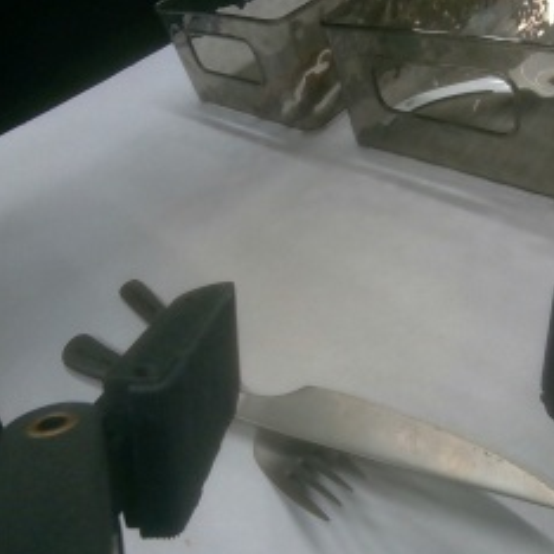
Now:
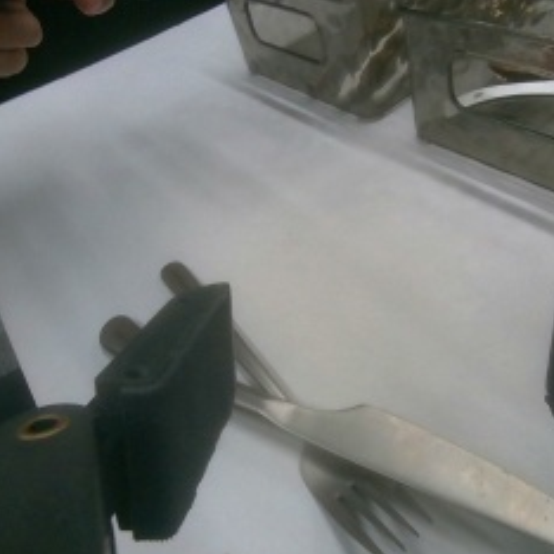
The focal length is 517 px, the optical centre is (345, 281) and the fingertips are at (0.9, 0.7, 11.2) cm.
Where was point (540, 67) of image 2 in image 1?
[454, 63]
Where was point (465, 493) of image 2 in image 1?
[400, 452]
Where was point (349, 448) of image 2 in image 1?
[294, 426]
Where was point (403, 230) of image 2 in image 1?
[347, 228]
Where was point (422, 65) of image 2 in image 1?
[353, 75]
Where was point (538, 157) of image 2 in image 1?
[466, 148]
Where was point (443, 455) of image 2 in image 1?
[381, 421]
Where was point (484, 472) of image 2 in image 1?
[417, 431]
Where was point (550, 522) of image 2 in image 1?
[477, 467]
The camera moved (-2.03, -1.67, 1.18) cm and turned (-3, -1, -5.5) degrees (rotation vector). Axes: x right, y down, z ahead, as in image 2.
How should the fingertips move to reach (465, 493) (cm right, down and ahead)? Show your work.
In image 1: (400, 452)
Lens distortion: small
Corrected for the turn = (400, 452) rotated by (3, 1, 5.5) degrees = (393, 428)
Disparity in x = 393 - 465 = -72 px
Pixels from centre = 393 - 345 = 48 px
Depth = (focal length * move right - pixels from centre * move ahead) / disparity = (517 * (-2.03) - 48 * 1.18) / (-72) = (-1049.51 - 56.64) / (-72) = -1106.15 / (-72) = 15.4 cm
Right of the camera = (x - centre x) * depth / focal length = (465 - 345) * 15.4 / 517 = 3.6 cm
Down from the camera = (y - centre y) * depth / focal length = (493 - 281) * 15.4 / 517 = 6.3 cm
Offset = (right, down, depth) - fingertips = (3.6, 6.3, 15.4) - (0.9, 0.7, 11.2) = (2.7, 5.6, 4.2) cm
Between the fingers? no
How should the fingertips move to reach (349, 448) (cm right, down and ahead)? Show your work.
In image 1: (294, 426)
Lens distortion: small
Corrected for the turn = (294, 426) rotated by (3, 1, 5.5) degrees = (292, 392)
Disparity in x = 292 - 349 = -57 px
Pixels from centre = 292 - 345 = -53 px
Depth = (focal length * move right - pixels from centre * move ahead) / disparity = (517 * (-2.03) - (-53) * 1.18) / (-57) = (-1049.51 - (-62.54)) / (-57) = -986.97 / (-57) = 17.3 cm
Right of the camera = (x - centre x) * depth / focal length = (349 - 345) * 17.3 / 517 = 0.1 cm
Down from the camera = (y - centre y) * depth / focal length = (448 - 281) * 17.3 / 517 = 5.6 cm
Offset = (right, down, depth) - fingertips = (0.1, 5.6, 17.3) - (0.9, 0.7, 11.2) = (-0.8, 4.9, 6.1) cm
Between the fingers? no
